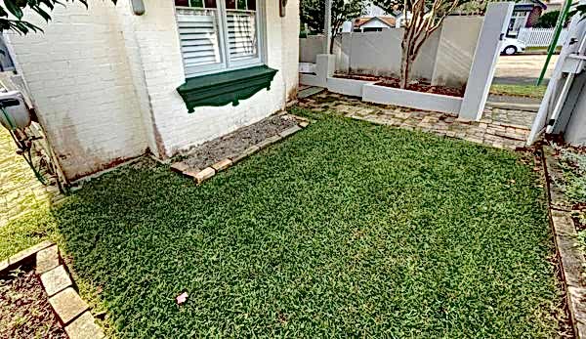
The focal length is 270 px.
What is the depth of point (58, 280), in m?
1.926
